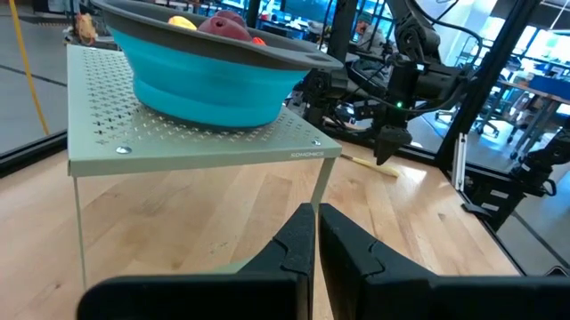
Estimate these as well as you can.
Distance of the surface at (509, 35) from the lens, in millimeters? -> approx. 635 millimeters
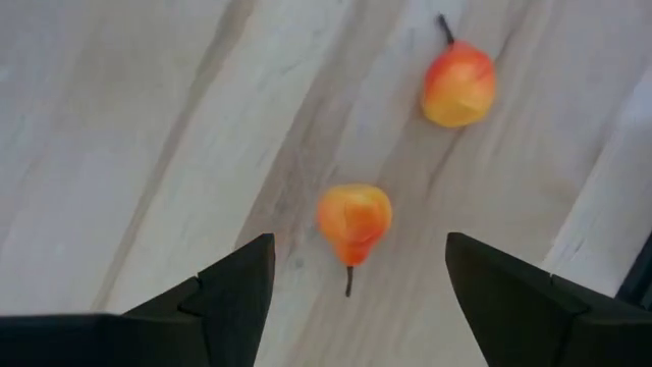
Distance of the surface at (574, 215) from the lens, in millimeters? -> approx. 163 millimeters
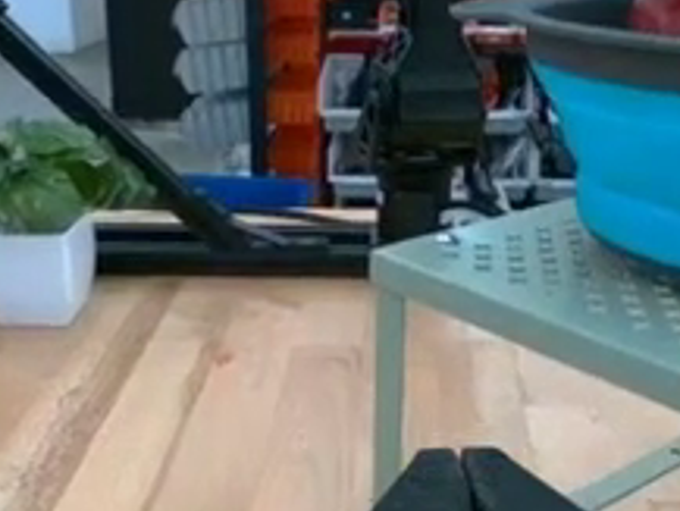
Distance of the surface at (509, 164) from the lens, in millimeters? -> approx. 2466 millimeters
